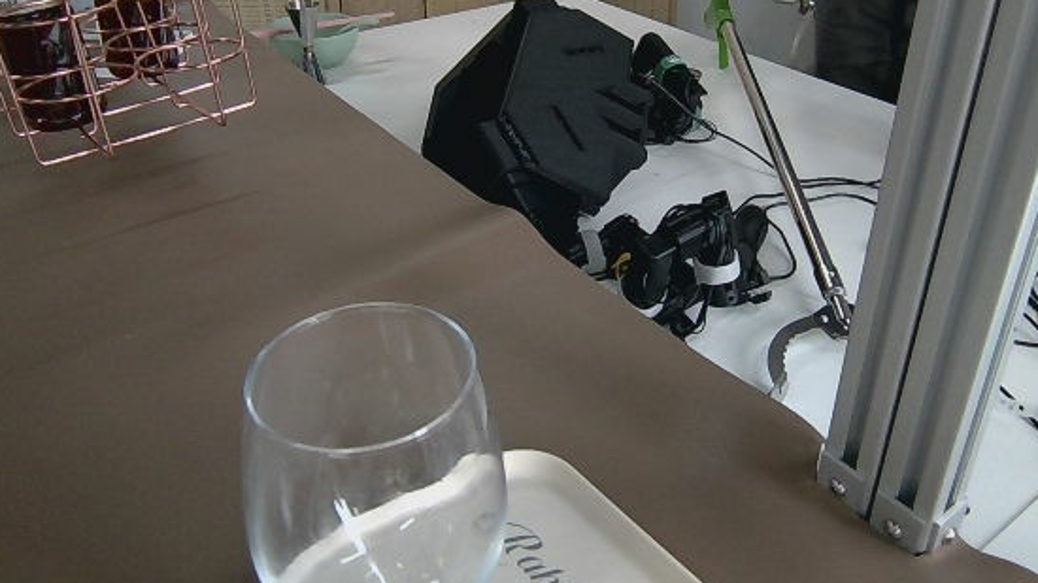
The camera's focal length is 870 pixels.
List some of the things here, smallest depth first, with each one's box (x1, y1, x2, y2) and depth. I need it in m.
black cable bundle: [630, 32, 706, 143], 1.054 m
light green bowl: [268, 11, 360, 68], 1.277 m

